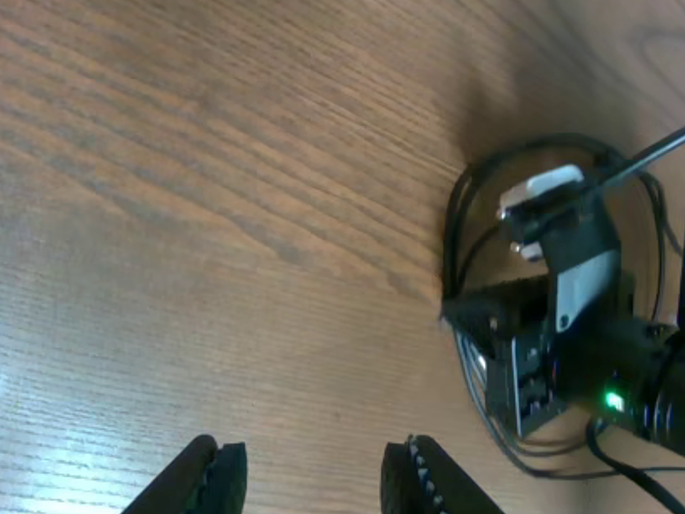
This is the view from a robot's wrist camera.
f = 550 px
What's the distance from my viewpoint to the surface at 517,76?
Roughly 395 millimeters

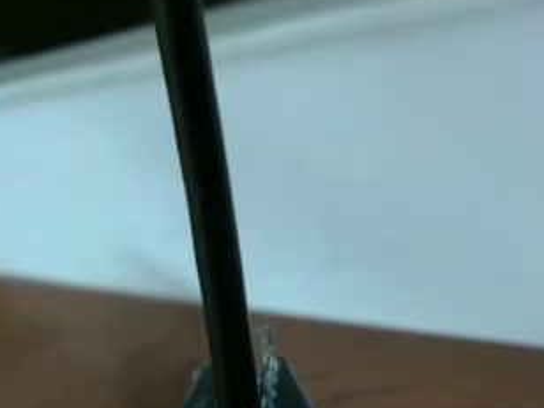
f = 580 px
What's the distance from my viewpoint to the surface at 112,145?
Roughly 606 millimeters

